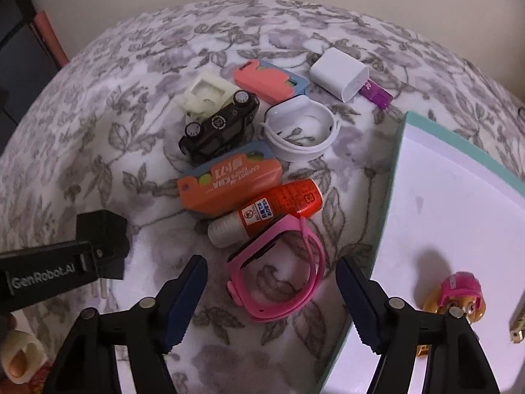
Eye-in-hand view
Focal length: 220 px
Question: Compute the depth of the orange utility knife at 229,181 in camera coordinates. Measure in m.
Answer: roughly 0.141m

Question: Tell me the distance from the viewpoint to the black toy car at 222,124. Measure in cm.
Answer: roughly 15.3cm

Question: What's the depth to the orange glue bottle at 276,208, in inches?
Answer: roughly 5.3in

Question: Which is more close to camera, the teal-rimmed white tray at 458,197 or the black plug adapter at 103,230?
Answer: the black plug adapter

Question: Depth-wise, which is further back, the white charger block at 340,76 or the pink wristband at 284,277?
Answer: the white charger block

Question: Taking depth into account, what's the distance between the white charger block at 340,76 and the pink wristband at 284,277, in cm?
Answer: roughly 17.3cm

